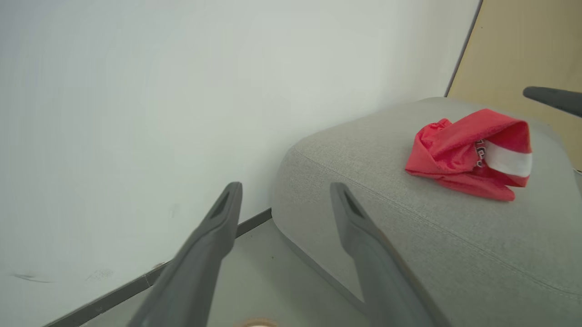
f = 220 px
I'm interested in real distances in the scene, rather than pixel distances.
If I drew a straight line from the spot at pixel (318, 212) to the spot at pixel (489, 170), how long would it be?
27.4 cm.

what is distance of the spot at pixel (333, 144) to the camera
46.6 cm.

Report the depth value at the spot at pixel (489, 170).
30.8 cm.

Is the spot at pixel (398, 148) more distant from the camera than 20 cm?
Yep.

